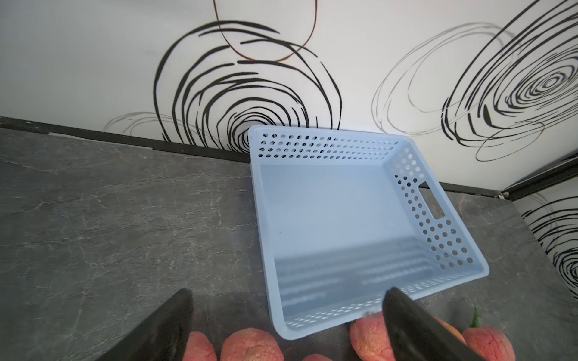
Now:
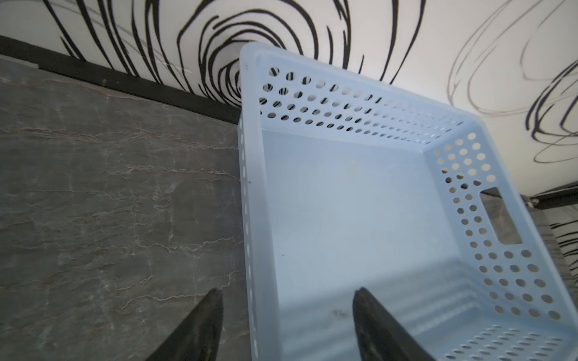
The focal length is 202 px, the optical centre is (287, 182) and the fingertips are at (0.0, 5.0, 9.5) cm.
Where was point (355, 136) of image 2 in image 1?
[326, 160]
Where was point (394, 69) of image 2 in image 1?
[337, 120]
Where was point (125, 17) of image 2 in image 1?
[193, 120]
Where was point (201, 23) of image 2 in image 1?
[228, 116]
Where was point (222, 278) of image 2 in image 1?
[247, 243]
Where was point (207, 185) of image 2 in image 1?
[236, 197]
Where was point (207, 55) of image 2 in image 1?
[231, 129]
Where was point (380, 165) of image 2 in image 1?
[346, 177]
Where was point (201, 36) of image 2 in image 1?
[228, 122]
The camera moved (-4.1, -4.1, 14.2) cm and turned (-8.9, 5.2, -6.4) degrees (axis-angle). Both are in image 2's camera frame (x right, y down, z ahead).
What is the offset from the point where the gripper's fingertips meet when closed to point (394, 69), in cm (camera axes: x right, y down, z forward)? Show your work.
Match in image 1: (337, 120)
Lens distortion: small
Corrected for the turn = (337, 120) rotated by (8.9, -5.2, 6.4) degrees = (329, 91)
Disparity in x = 329 − 394 = -65 px
Pixels from centre = 329 − 287 = 42 px
Depth = (focal length × move right − pixels from centre × move ahead) ÷ disparity = (202 × (-4.1) − 42 × 14.2) ÷ (-65) = (-828.2 − 596.4) ÷ (-65) = -1424.6 ÷ (-65) = 21.9 cm
Right of the camera ≈ 11.7 cm
Down from the camera ≈ -11.5 cm
Offset = (right, down, depth) − fingertips = (11.7, -11.5, 21.9) − (0.0, 5.0, 9.5) = (11.7, -16.5, 12.4) cm
Is that point where the fingertips would close? no
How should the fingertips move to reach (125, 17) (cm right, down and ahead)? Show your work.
Match in image 1: (193, 120)
Lens distortion: small
Corrected for the turn = (193, 120) rotated by (8.9, -5.2, 6.4) degrees = (172, 67)
Disparity in y = 67 − 17 = 50 px
Pixels from centre = 67 − 182 = -115 px
Depth = (focal length × move down − pixels from centre × move ahead) ÷ disparity = (202 × (-4.1) − (-115) × 14.2) ÷ 50 = (-828.2 − (-1633)) ÷ 50 = 804.8 ÷ 50 = 16.1 cm
Right of the camera ≈ -12.9 cm
Down from the camera ≈ -12.4 cm
Offset = (right, down, depth) − fingertips = (-12.9, -12.4, 16.1) − (0.0, 5.0, 9.5) = (-12.9, -17.4, 6.6) cm
Is that point where the fingertips would close? no
